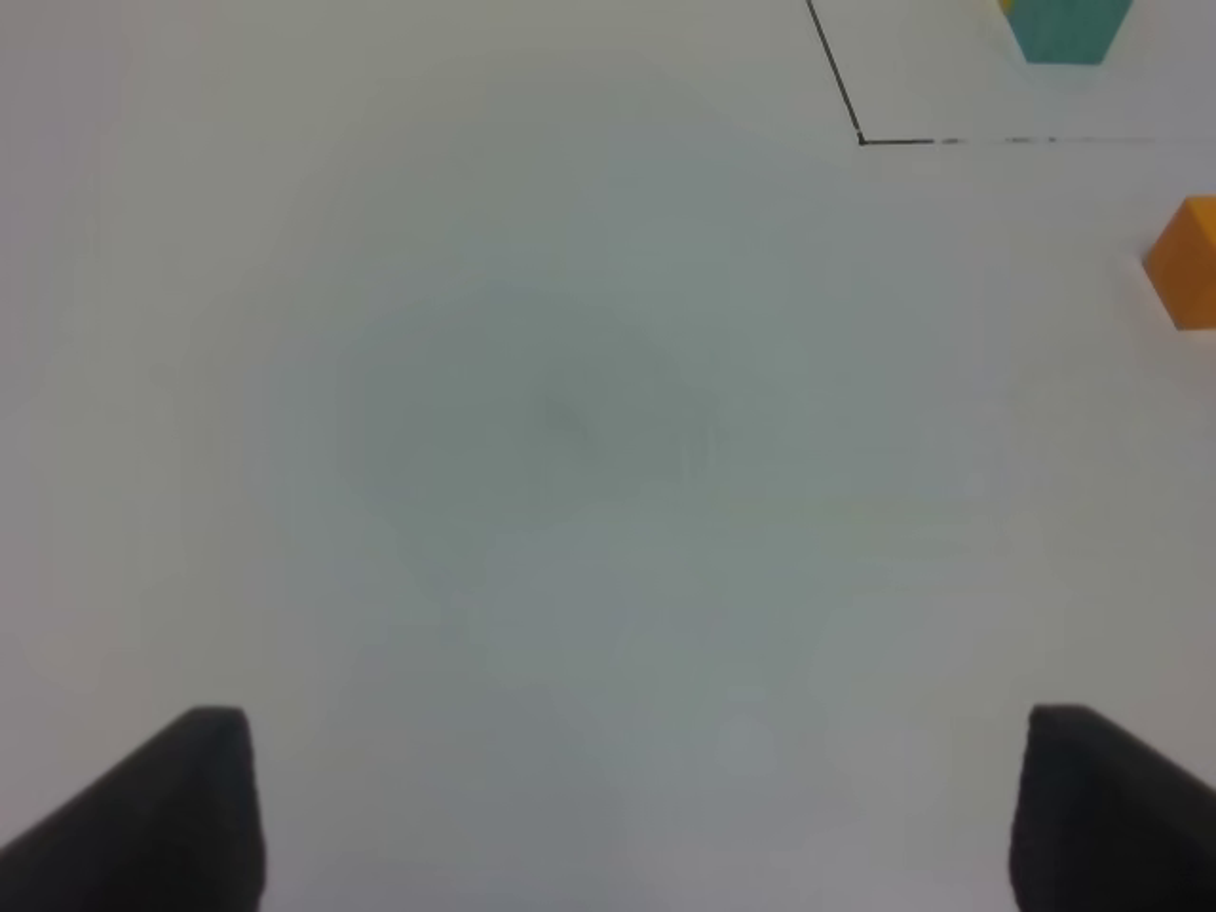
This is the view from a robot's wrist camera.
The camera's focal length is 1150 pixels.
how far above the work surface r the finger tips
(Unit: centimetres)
22.8 cm
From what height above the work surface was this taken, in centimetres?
34.6 cm
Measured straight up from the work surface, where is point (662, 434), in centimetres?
0.0 cm
